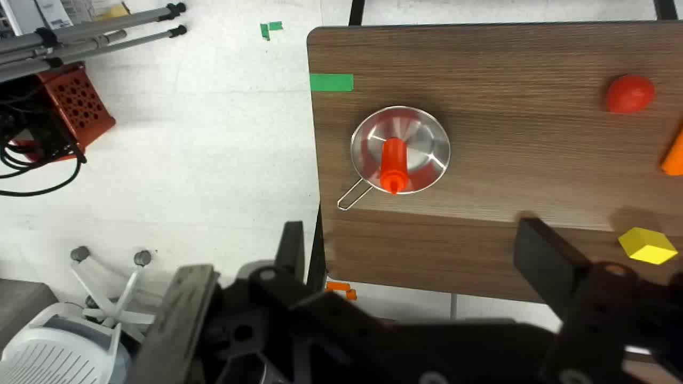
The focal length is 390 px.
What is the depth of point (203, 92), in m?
1.361
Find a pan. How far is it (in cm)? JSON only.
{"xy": [424, 141], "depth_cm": 54.8}
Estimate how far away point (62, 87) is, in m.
1.321
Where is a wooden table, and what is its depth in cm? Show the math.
Pixel: (496, 176)
Edges: (318, 165), (660, 160)
Size in the image = sqrt((660 - 318)^2 + (165 - 160)^2) = 342 px
Actual size ≈ 45.9 cm
Distance = focal length * actual size / size in the image = 390 * 45.9 / 342 = 52.3 cm
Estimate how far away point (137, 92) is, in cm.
141.9
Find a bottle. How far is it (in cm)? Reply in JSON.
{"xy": [394, 163], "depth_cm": 50.1}
